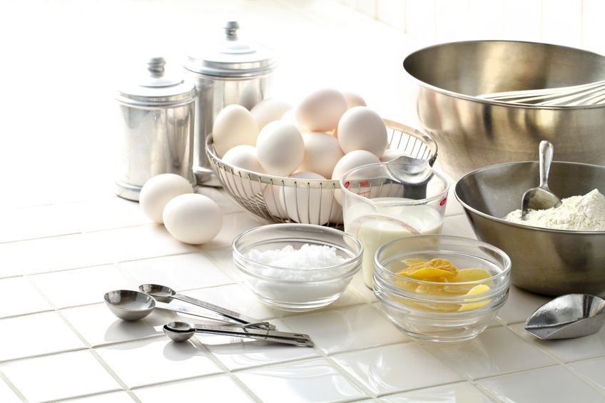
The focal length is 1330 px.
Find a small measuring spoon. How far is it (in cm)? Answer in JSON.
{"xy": [242, 332], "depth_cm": 107.2}
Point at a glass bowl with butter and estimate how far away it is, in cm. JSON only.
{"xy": [441, 286], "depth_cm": 104.0}
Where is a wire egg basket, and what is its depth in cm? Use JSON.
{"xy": [306, 190], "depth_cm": 122.8}
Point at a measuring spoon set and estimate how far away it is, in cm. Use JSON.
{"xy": [209, 311], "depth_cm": 110.6}
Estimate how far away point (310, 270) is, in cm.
108.8
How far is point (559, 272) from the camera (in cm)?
110.9
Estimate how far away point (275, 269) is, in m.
1.095
